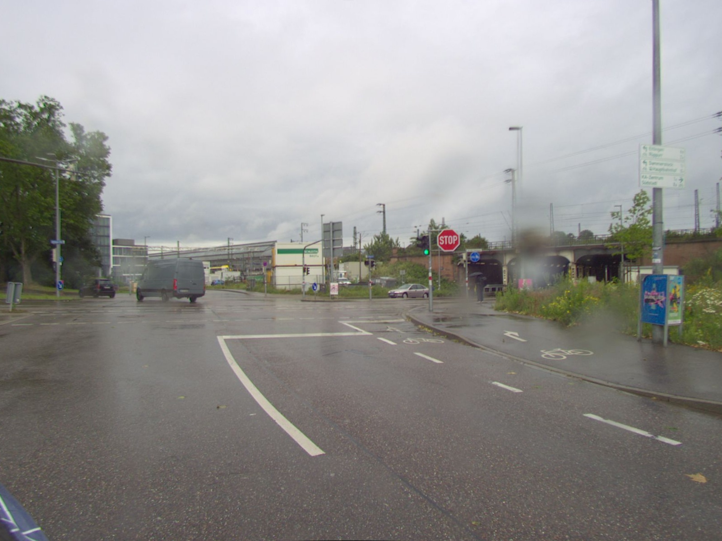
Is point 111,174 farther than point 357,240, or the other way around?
point 357,240

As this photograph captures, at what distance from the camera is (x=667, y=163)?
8244 millimetres

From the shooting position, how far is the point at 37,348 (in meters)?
8.72

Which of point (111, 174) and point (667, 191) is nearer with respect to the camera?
point (667, 191)

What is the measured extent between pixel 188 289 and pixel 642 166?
76.4ft

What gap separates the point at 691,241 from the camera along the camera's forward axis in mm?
43956

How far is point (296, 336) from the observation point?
10.7 metres

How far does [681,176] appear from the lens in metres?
8.29

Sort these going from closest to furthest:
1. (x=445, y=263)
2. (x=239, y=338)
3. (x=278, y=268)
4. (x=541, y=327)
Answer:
1. (x=239, y=338)
2. (x=541, y=327)
3. (x=278, y=268)
4. (x=445, y=263)

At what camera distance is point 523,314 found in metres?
14.8

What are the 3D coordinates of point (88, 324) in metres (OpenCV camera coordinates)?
(-8.33, 1.60, 13.55)

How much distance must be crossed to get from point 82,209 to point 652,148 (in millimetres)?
61334

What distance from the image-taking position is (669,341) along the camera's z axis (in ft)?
27.4

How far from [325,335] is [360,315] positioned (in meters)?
6.06

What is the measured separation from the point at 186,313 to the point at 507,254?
41325 mm

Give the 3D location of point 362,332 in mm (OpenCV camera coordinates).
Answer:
(39, 1508, 11361)

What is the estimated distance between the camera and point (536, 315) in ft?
45.7

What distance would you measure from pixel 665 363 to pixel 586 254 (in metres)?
46.9

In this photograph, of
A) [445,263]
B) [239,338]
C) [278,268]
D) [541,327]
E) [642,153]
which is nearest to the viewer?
[642,153]

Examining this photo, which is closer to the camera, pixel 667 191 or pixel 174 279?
pixel 667 191

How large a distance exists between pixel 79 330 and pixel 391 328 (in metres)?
8.14

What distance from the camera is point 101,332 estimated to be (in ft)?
37.3

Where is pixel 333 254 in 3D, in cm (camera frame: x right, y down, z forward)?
(-209, -114, 3417)
